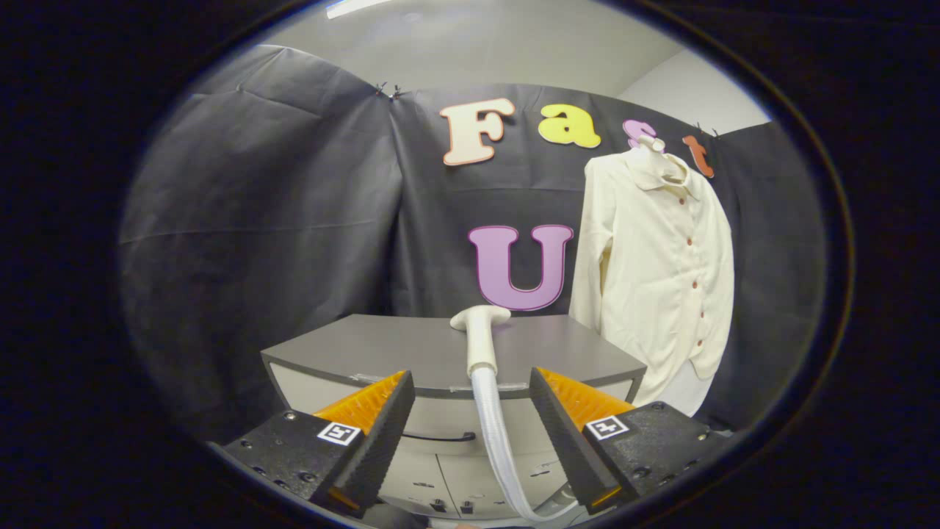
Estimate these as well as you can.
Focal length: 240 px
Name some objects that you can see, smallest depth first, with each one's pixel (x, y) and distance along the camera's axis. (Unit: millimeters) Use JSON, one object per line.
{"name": "gray drawer cabinet", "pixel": [431, 440], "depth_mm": 217}
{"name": "purple letter s", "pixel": [634, 128], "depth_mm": 654}
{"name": "yellow letter a", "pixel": [562, 123], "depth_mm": 676}
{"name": "purple letter U", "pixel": [493, 244], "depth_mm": 738}

